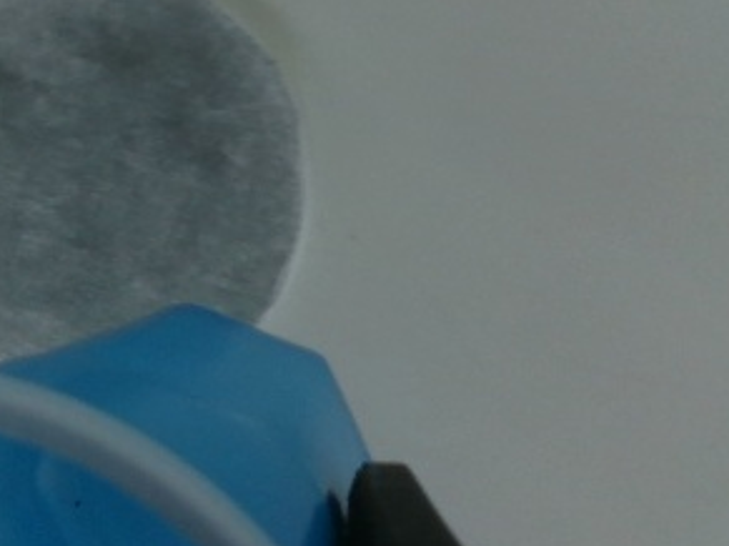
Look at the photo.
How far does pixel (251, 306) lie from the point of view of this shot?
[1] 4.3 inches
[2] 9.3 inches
2
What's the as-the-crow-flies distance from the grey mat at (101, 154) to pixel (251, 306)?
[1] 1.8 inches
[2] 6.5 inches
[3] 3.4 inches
1
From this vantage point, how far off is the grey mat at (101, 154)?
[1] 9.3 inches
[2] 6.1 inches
1
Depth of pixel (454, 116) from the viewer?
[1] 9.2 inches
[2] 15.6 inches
1
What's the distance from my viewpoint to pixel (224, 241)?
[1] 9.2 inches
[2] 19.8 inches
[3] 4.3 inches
1
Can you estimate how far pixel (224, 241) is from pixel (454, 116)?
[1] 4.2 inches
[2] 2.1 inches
2
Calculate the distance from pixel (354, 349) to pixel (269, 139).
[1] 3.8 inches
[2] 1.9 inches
2
